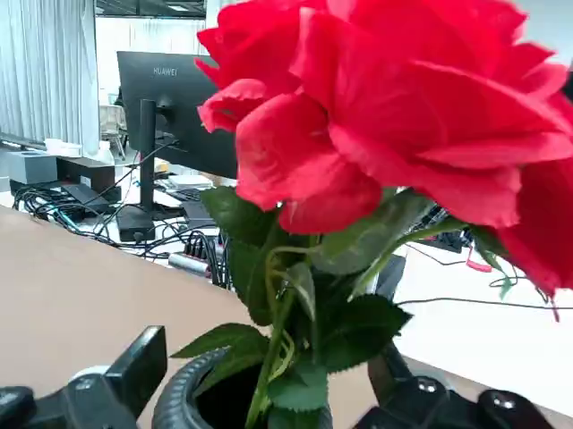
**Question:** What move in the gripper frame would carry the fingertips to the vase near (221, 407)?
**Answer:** Left 2.7cm; down 5.2cm; forward 2.0cm

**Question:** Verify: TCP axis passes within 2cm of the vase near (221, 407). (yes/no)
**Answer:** No

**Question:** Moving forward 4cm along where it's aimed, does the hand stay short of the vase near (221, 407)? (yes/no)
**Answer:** No

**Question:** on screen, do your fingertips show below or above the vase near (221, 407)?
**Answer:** Above

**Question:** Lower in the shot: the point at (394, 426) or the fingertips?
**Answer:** The point at (394, 426)

